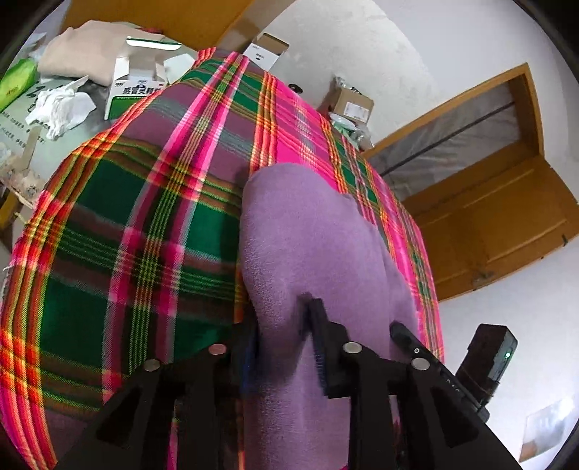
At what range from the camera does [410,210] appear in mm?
1797

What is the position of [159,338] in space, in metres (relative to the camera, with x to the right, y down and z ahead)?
(-0.067, 0.047, 0.096)

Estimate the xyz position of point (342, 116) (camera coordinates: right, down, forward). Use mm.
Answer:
(271, -661, 957)

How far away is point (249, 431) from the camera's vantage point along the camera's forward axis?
0.090m

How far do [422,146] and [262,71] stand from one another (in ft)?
5.420

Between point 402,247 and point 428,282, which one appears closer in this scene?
point 402,247

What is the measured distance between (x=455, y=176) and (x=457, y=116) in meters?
0.588

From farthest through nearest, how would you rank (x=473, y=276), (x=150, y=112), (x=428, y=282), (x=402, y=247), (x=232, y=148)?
(x=473, y=276) > (x=428, y=282) > (x=402, y=247) > (x=232, y=148) > (x=150, y=112)

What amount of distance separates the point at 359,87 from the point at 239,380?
133.7 centimetres

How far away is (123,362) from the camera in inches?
3.03

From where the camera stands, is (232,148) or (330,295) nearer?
(330,295)

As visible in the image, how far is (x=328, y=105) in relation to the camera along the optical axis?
1.008m

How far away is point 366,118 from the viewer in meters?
0.964

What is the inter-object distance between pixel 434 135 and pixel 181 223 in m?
1.892

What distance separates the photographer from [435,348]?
41.6 cm

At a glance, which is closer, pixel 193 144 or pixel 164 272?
pixel 164 272

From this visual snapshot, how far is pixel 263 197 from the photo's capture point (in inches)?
5.49

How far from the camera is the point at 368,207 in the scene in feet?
1.205

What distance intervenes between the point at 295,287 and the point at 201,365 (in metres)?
0.070

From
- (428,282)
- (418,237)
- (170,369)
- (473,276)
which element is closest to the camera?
(170,369)

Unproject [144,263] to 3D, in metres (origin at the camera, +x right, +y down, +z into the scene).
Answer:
(-0.079, 0.009, 0.105)

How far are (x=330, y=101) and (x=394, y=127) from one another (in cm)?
43.5

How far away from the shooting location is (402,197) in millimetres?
1920
